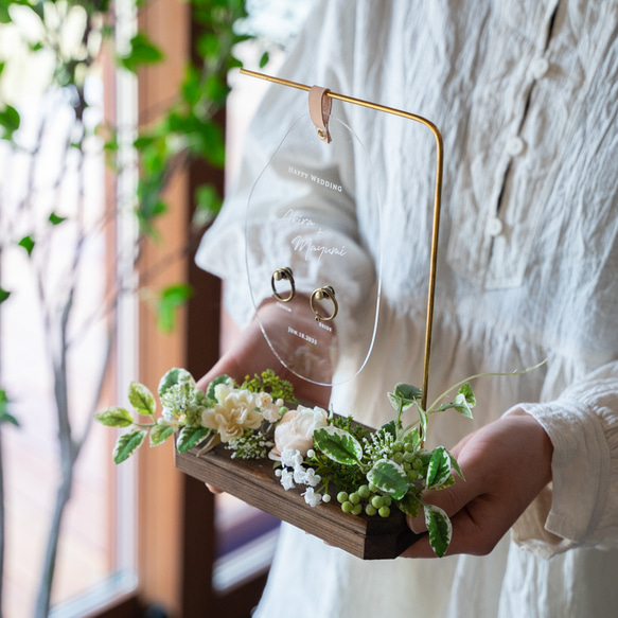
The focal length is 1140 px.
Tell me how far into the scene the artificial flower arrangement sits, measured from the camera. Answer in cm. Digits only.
78.6

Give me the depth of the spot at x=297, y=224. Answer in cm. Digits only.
82.0

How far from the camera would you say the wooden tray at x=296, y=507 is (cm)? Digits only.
76.3

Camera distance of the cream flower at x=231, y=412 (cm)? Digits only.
82.1

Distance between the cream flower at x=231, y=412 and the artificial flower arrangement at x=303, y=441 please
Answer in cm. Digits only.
6.5

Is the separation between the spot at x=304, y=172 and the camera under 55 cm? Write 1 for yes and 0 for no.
0

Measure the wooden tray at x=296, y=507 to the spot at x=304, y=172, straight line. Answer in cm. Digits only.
23.5

